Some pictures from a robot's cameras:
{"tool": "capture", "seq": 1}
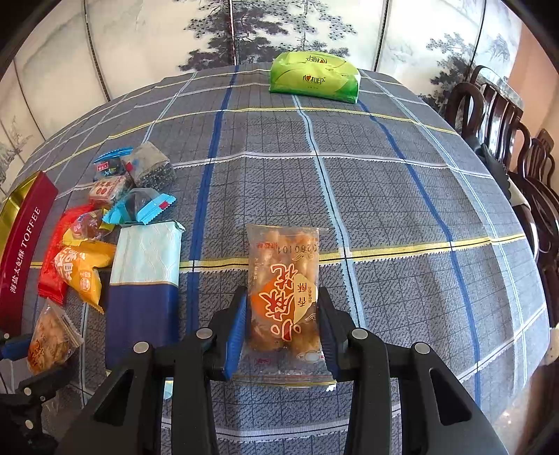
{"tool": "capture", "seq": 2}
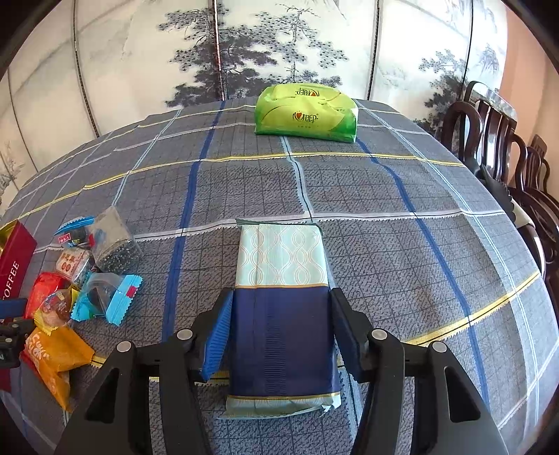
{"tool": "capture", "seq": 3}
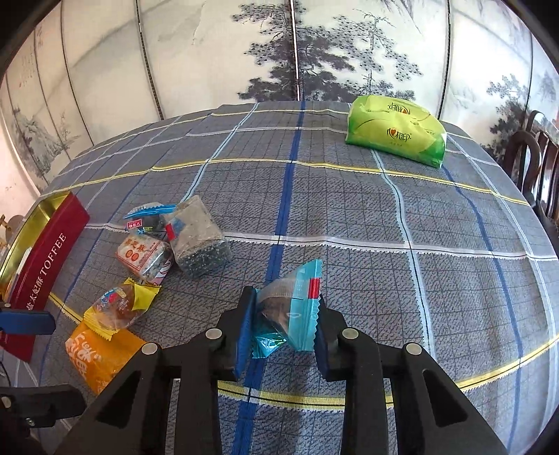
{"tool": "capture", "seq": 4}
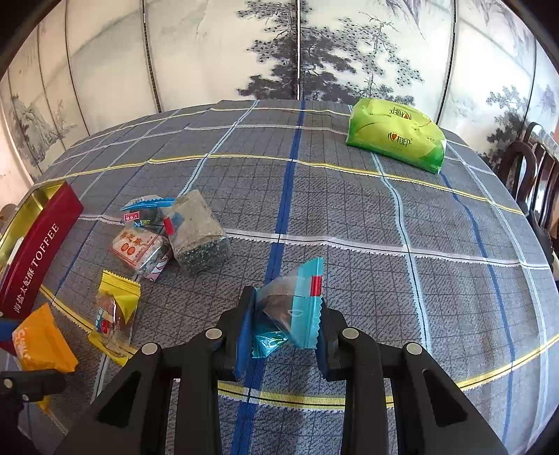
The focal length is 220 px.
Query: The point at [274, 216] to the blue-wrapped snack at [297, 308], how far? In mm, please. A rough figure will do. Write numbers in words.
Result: Ninety-eight millimetres
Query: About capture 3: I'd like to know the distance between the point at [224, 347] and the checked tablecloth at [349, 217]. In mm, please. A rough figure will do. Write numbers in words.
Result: One hundred thirty-nine millimetres
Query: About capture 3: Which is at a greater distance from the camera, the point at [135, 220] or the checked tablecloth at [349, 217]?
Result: The checked tablecloth at [349, 217]
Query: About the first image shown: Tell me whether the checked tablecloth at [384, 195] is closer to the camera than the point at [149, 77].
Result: Yes
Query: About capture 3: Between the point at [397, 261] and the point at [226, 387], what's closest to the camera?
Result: The point at [226, 387]
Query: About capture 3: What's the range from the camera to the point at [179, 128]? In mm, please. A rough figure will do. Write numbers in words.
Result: Three hundred seventy-four millimetres
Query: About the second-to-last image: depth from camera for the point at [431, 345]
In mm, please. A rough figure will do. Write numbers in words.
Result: Ninety-six millimetres
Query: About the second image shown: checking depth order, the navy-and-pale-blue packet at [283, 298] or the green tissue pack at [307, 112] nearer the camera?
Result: The navy-and-pale-blue packet
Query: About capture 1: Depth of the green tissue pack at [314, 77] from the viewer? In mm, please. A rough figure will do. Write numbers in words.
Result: Two hundred forty-one millimetres
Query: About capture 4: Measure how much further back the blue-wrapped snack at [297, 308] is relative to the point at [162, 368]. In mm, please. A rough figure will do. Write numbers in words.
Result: Twenty-nine millimetres
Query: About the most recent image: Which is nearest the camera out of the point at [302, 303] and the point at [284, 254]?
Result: The point at [302, 303]
